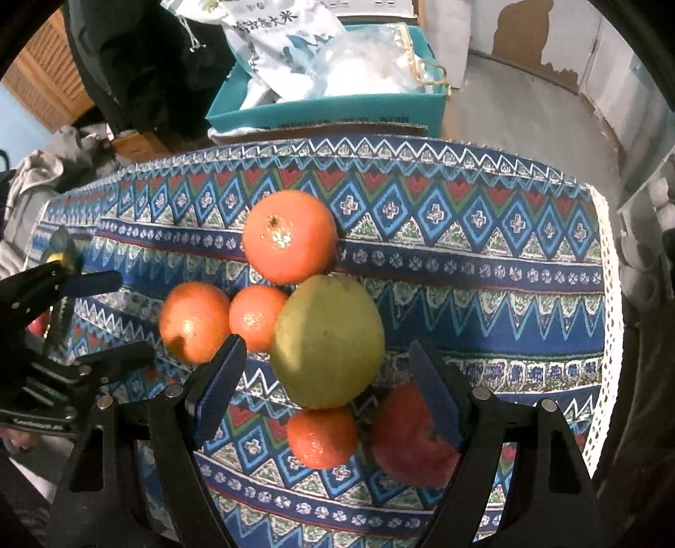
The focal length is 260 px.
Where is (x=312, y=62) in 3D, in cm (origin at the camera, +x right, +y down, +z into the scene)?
(-2.1, -31.7, 29.7)

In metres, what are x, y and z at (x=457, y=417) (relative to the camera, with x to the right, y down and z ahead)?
(0.040, 0.044, 0.063)

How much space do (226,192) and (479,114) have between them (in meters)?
0.904

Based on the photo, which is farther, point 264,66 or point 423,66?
point 264,66

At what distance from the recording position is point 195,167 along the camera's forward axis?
24.1 cm

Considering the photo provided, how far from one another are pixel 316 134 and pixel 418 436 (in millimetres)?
367

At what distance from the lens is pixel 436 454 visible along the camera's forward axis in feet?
0.321

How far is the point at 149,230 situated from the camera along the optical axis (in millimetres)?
247

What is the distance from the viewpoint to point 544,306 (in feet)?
0.487

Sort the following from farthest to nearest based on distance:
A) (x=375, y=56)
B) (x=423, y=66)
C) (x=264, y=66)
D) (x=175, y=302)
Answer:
1. (x=264, y=66)
2. (x=375, y=56)
3. (x=423, y=66)
4. (x=175, y=302)

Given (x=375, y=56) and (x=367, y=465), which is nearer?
(x=367, y=465)

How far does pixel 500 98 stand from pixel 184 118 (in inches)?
44.05

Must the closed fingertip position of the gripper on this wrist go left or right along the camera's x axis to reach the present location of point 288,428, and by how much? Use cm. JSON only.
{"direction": "left", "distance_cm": 2.5}

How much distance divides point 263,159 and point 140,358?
19.1cm

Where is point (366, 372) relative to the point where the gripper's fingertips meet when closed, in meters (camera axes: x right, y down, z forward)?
(0.021, 0.017, 0.003)

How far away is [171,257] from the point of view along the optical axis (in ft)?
0.769

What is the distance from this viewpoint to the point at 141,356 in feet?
0.385

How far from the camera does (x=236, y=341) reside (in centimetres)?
10.6

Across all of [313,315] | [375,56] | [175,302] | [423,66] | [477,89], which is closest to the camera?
[313,315]

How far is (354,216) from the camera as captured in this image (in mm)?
206

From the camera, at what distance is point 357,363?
0.418 feet

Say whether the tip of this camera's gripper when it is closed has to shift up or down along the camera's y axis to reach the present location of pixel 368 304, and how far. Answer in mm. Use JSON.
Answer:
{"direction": "up", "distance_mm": 19}

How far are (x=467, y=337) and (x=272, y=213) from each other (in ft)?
0.525

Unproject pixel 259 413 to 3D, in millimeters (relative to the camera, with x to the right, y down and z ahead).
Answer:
(-52, 110, 178)

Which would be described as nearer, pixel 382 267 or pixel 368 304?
pixel 368 304

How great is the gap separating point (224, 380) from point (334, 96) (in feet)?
1.074

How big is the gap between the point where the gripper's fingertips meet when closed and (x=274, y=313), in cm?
5.0
